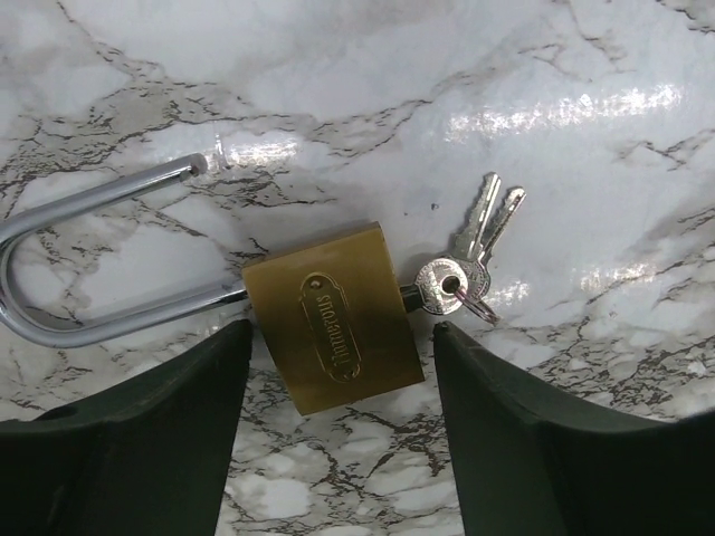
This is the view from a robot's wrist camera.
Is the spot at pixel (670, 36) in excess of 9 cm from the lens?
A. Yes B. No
A.
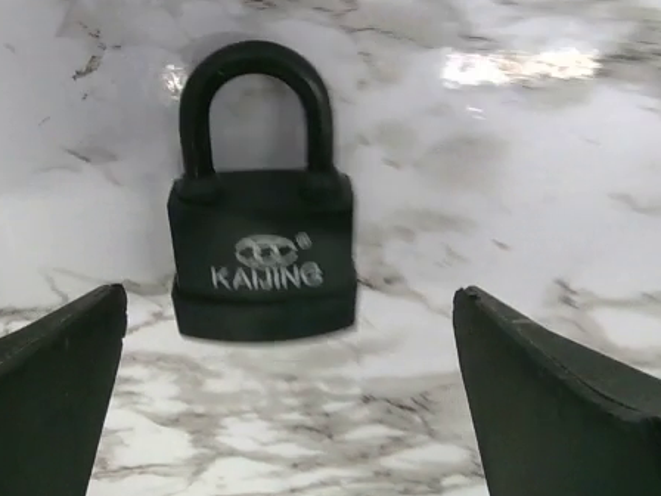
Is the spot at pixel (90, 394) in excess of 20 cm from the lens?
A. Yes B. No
B.
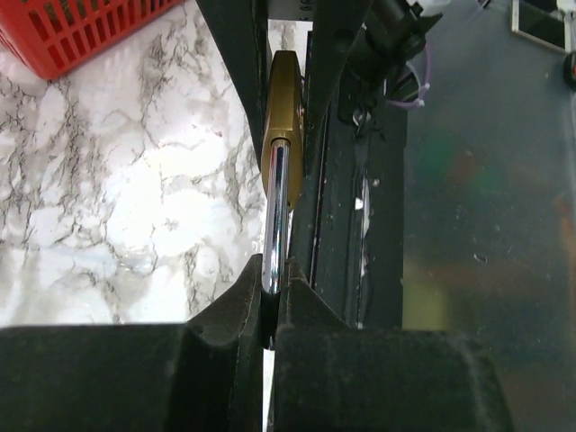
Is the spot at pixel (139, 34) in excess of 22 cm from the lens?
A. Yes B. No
A.
